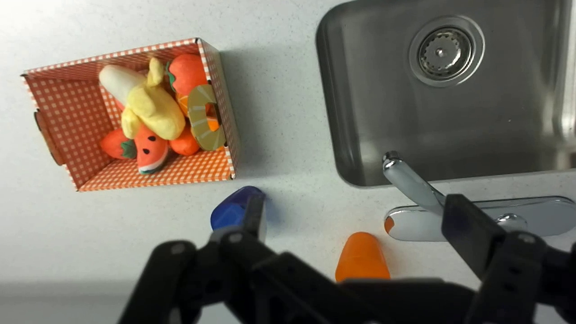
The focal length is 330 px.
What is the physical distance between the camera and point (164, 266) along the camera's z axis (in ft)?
0.327

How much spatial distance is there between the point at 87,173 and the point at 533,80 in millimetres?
724

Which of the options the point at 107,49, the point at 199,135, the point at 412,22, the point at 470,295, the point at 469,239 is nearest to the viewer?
the point at 470,295

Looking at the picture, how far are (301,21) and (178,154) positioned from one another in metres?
0.271

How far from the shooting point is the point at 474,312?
0.074 m

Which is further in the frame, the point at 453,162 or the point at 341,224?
the point at 453,162

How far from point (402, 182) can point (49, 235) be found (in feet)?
2.414

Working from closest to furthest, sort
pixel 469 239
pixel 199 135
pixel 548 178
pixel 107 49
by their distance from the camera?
pixel 469 239 < pixel 199 135 < pixel 548 178 < pixel 107 49

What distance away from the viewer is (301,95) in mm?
473

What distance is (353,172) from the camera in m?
0.588

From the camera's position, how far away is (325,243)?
1.860 feet

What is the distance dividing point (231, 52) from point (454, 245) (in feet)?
1.329

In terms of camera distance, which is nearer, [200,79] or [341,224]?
[200,79]

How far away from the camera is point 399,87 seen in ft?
1.918

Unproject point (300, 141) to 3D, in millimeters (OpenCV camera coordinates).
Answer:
(17, -32, 501)

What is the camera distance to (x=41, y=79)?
45.7 centimetres

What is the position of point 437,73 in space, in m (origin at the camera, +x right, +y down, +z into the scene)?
(0.255, -0.154, 0.571)

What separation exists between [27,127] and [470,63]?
0.785 meters

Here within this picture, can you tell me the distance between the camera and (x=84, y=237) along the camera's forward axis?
2.241 feet

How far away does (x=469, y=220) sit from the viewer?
136 mm

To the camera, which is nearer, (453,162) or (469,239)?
(469,239)

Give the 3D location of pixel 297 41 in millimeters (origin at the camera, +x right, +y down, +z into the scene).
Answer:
(11, -164, 445)

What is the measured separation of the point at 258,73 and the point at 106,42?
240 millimetres
